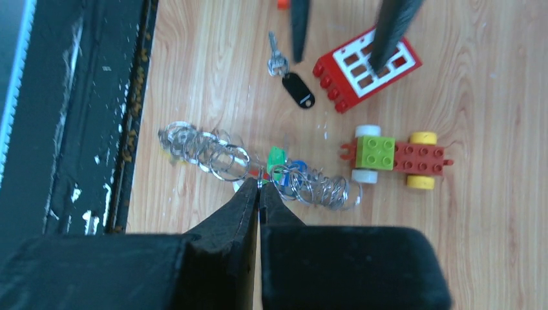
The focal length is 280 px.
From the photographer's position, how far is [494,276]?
31.7 cm

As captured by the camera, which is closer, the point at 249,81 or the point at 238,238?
the point at 238,238

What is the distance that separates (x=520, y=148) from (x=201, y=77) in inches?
15.31

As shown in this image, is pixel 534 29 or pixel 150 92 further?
pixel 534 29

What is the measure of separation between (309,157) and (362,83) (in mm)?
98

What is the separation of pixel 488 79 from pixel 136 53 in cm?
42.4

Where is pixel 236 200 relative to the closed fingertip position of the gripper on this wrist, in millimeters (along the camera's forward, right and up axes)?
(-36, -8, -1)

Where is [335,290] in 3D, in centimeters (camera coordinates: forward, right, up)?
(2.9, 0.7, -1.5)

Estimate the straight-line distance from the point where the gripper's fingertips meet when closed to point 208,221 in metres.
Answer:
0.059

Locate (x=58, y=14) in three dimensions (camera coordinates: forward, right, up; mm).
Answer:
(316, -244, 160)

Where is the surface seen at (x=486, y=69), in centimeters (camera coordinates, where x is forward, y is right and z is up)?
(33.5, 26.3, 10.3)

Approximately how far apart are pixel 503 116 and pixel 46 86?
0.535 m

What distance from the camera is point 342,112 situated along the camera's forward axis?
31.8cm

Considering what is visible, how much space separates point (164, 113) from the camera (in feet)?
1.036

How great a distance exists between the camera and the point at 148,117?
31.5 centimetres

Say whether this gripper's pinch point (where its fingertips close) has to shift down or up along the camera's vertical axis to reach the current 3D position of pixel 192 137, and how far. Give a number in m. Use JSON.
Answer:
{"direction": "up", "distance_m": 0.035}

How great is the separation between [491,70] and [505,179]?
13.2cm

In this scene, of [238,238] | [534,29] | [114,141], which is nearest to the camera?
[238,238]

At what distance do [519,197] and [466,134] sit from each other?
96 millimetres

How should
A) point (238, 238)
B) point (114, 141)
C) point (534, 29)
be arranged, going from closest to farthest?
1. point (238, 238)
2. point (114, 141)
3. point (534, 29)

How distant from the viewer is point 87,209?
0.305 meters

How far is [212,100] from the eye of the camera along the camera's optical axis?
319mm

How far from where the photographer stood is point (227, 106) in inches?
12.56

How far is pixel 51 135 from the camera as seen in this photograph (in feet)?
1.001

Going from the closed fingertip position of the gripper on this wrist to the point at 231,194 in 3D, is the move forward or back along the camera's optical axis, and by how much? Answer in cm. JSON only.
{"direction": "forward", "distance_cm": 16.2}

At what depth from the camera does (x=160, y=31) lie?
323 mm
